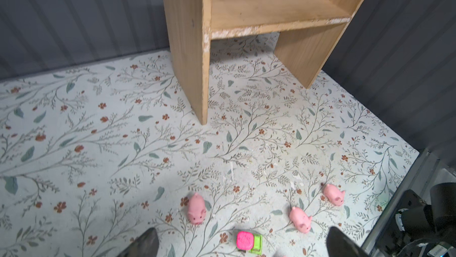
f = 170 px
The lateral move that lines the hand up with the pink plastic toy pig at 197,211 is 3.0 inches left.
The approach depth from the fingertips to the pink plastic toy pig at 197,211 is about 6.0 inches.
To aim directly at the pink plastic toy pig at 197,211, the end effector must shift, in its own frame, down.
